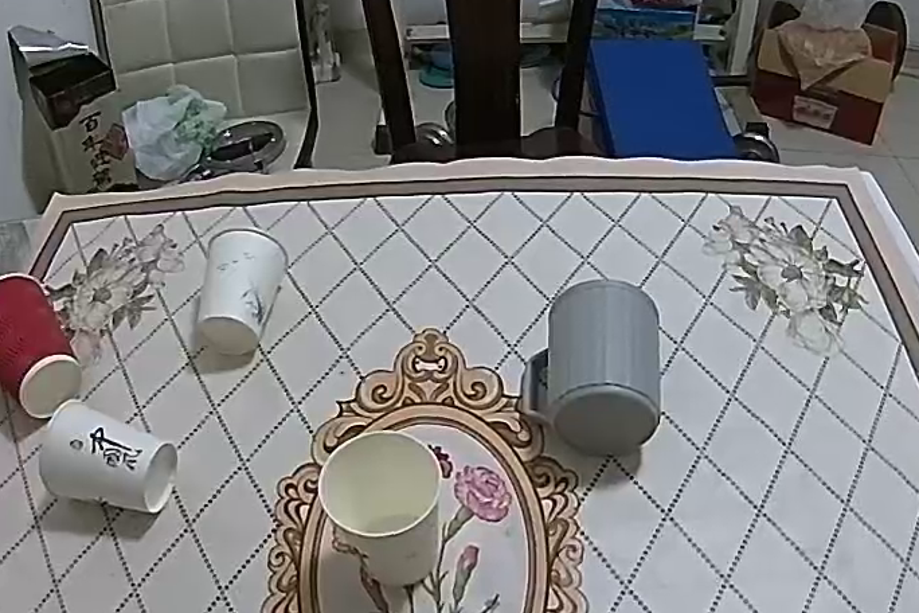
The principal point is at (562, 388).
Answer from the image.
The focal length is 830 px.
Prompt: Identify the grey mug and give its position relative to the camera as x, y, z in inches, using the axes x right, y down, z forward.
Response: (1.2, -0.9, 21.8)

